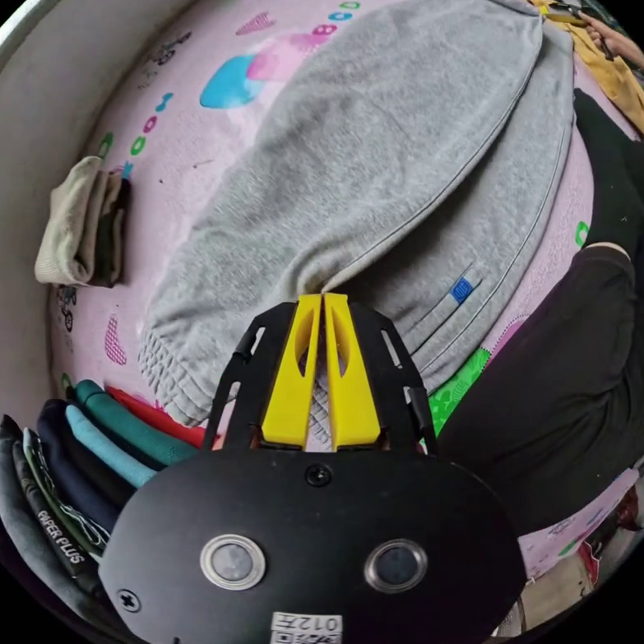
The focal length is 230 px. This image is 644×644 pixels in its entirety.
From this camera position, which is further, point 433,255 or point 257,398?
point 433,255

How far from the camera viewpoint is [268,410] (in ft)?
0.231

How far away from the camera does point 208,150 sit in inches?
10.04

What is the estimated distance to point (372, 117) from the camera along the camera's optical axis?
0.201 m

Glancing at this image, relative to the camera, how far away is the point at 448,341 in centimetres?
23.4

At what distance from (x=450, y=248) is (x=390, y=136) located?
14.8 cm

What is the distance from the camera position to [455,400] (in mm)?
254

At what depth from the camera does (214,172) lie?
0.847 ft

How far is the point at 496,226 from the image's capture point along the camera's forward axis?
0.210 metres

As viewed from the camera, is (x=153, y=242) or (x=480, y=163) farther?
(x=153, y=242)

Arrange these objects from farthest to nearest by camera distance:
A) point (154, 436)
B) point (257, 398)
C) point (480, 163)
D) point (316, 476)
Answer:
point (154, 436), point (480, 163), point (257, 398), point (316, 476)

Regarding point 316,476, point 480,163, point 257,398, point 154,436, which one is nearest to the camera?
point 316,476

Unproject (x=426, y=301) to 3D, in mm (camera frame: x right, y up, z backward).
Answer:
(111, 20, -229)

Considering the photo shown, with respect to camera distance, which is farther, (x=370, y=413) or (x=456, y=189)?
(x=456, y=189)

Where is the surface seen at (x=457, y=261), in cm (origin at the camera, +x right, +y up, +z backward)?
(14.9, 6.3, -22.2)

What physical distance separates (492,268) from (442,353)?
11.3 centimetres

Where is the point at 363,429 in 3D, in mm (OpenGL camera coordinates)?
(13, -33, -67)

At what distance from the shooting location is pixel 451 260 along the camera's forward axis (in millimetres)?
222

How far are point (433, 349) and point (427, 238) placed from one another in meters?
0.120

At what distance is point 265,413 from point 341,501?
0.117 ft

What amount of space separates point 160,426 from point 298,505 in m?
0.453

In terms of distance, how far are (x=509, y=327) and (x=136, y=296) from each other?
0.571m

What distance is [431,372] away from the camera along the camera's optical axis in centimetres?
24.1
